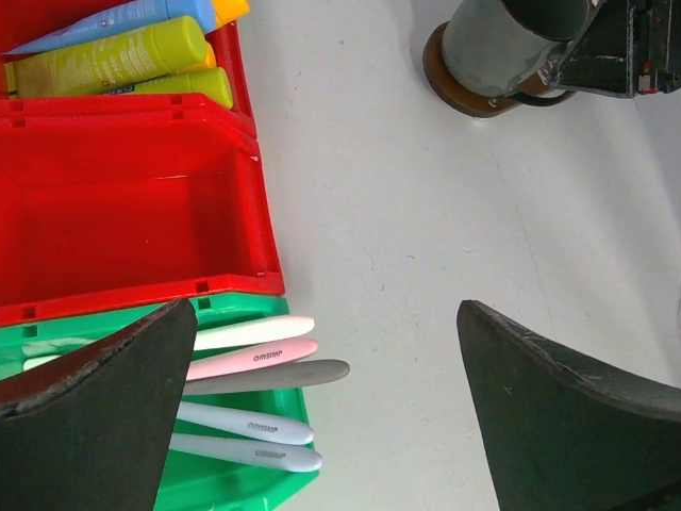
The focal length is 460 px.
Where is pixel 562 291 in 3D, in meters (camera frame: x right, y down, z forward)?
(0.201, 0.032, 0.418)

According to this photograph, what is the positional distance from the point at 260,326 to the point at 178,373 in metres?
0.156

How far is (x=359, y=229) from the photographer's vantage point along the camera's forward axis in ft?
1.253

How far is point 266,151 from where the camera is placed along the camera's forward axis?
379mm

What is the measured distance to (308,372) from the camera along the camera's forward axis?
28.2cm

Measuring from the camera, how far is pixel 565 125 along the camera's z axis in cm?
47.2

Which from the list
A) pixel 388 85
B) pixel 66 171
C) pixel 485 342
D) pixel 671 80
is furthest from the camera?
pixel 388 85

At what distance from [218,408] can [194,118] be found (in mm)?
181

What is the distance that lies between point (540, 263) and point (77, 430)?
410 millimetres

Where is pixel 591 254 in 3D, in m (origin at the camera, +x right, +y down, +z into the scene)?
(0.237, 0.000, 0.438)

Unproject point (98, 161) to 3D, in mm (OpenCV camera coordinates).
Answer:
(-162, -63, 302)

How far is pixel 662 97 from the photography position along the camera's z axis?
52.3 centimetres

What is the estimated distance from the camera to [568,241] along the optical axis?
1.428 ft

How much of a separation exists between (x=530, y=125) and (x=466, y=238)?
150mm

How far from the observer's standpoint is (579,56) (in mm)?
336

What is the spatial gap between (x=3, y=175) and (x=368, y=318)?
27.1cm

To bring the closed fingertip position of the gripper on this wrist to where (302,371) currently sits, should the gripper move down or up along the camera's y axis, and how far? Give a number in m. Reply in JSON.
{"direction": "down", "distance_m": 0.052}

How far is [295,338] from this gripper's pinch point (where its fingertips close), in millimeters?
149

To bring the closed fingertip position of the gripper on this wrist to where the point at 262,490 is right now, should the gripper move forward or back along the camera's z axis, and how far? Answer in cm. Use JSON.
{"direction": "forward", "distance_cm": 10.2}

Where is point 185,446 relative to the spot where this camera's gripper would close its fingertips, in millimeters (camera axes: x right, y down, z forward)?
(-89, 97, 125)

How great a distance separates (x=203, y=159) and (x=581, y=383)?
0.994ft

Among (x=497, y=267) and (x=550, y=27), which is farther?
(x=497, y=267)

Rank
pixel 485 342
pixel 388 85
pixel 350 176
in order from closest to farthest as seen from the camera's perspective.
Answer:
pixel 485 342 < pixel 350 176 < pixel 388 85

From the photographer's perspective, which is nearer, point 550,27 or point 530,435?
point 530,435

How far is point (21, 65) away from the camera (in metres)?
0.314

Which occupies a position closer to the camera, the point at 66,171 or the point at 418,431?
the point at 66,171

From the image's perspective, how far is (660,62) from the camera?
271mm
